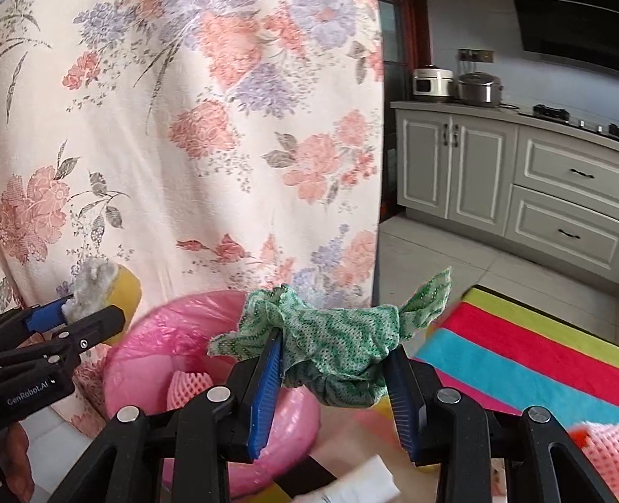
I need to know: is the green cloth at [335, 332] over 0.07m from the camera? Yes or no? Answer: yes
Can you tell me which is farther away, the striped desk at [555, 362] or point [330, 56]? Answer: point [330, 56]
Could you estimate how far point [201, 295] is from the camera? Answer: around 0.392m
